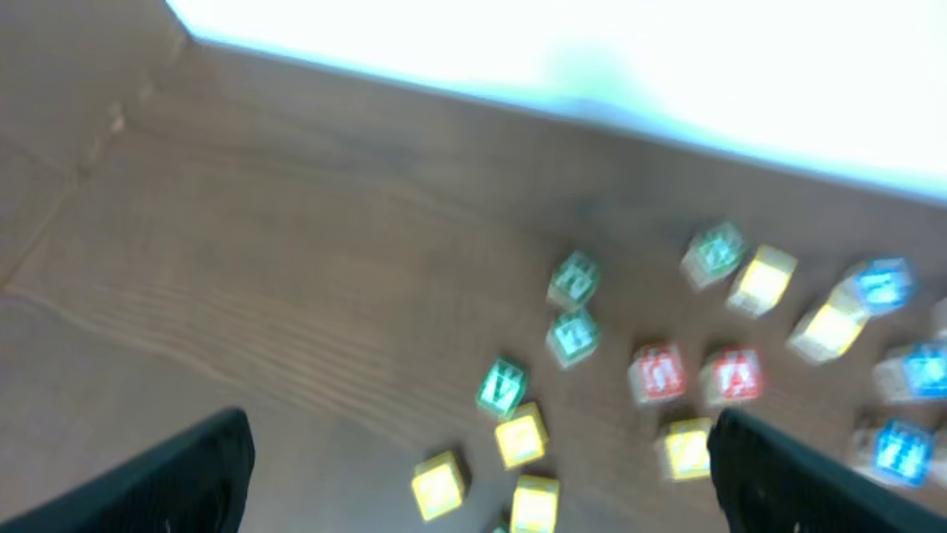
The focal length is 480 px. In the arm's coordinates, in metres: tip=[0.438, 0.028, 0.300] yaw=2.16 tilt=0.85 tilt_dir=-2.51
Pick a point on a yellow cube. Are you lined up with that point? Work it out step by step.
Yellow cube: pixel (438, 481)
Going straight down, the gripper lands at: (495, 460)
Offset right in the picture ≈ -0.042 m
Offset up in the picture ≈ -0.015 m
Picture right, in the arm's axes = (cos(yaw), sin(yaw)) = (cos(2.16), sin(2.16)) = (-0.556, 0.831)
Picture up, in the arm's axes = (-sin(yaw), cos(yaw)) = (-0.831, -0.556)
Move = offset right × picture right + offset up × picture up = -0.042 × (-0.556, 0.831) + (-0.015) × (-0.831, -0.556) = (0.036, -0.027) m
New position = tip + move = (0.438, 0.028) + (0.036, -0.027) = (0.474, 0.001) m
Length of the move = √(0.036² + (-0.027)²) = 0.045 m
Lined up (within 0.02 m)? 0.045 ≥ 0.02, so no
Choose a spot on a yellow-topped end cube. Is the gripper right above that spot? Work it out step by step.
Yellow-topped end cube: pixel (521, 434)
Going straight down, the gripper lands at: (495, 460)
Offset right in the picture ≈ 0.020 m
Offset up in the picture ≈ 0.018 m
Picture right, in the arm's axes = (cos(yaw), sin(yaw)) = (cos(2.16), sin(2.16)) = (-0.556, 0.831)
Picture up, in the arm's axes = (-sin(yaw), cos(yaw)) = (-0.831, -0.556)
Move = offset right × picture right + offset up × picture up = 0.020 × (-0.556, 0.831) + 0.018 × (-0.831, -0.556) = (-0.026, 0.007) m
New position = tip + move = (0.438, 0.028) + (-0.026, 0.007) = (0.412, 0.035) m
Length of the move = √((-0.026)² + 0.007²) = 0.027 m
Lined up (within 0.02 m)? 0.027 ≥ 0.02, so no
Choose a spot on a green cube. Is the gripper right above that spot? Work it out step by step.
Green cube: pixel (500, 393)
Going straight down, the gripper lands at: (495, 460)
Offset right in the picture ≈ 0.004 m
Offset up in the picture ≈ 0.048 m
Picture right, in the arm's axes = (cos(yaw), sin(yaw)) = (cos(2.16), sin(2.16)) = (-0.556, 0.831)
Picture up, in the arm's axes = (-sin(yaw), cos(yaw)) = (-0.831, -0.556)
Move = offset right × picture right + offset up × picture up = 0.004 × (-0.556, 0.831) + 0.048 × (-0.831, -0.556) = (-0.042, -0.023) m
New position = tip + move = (0.438, 0.028) + (-0.042, -0.023) = (0.396, 0.005) m
Length of the move = √((-0.042)² + (-0.023)²) = 0.048 m
Lined up (within 0.02 m)? 0.048 ≥ 0.02, so no
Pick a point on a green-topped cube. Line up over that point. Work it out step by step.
Green-topped cube: pixel (573, 283)
Going straight down, the gripper lands at: (495, 460)
Offset right in the picture ≈ 0.066 m
Offset up in the picture ≈ 0.136 m
Picture right, in the arm's axes = (cos(yaw), sin(yaw)) = (cos(2.16), sin(2.16)) = (-0.556, 0.831)
Picture up, in the arm's axes = (-sin(yaw), cos(yaw)) = (-0.831, -0.556)
Move = offset right × picture right + offset up × picture up = 0.066 × (-0.556, 0.831) + 0.136 × (-0.831, -0.556) = (-0.150, -0.021) m
New position = tip + move = (0.438, 0.028) + (-0.150, -0.021) = (0.288, 0.007) m
Length of the move = √((-0.150)² + (-0.021)²) = 0.151 m
Lined up before the move (within 0.02 m)? 0.151 ≥ 0.02, so no
